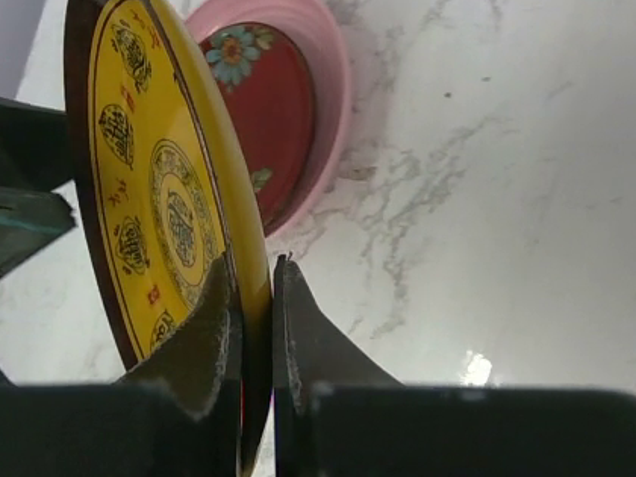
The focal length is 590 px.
From the lens, the spot at <35, 309> is about 56.4 cm away.
By my estimate, the spot at <165, 294> is 20.9 cm from the camera.
Measured point to point, the spot at <123, 67> and the spot at <165, 294> are 8.0 cm apart.
By my estimate, the spot at <123, 67> is 18.2 cm from the camera.
From the viewpoint of this photo, the spot at <444, 117> is 34.0 cm away.
Between the spot at <35, 309> and the spot at <494, 277>, the distance is 44.5 cm.
By my estimate, the spot at <494, 277> is 31.6 cm from the camera.
Of the spot at <191, 209> and the spot at <603, 277>, the more remote from the camera is the spot at <603, 277>.
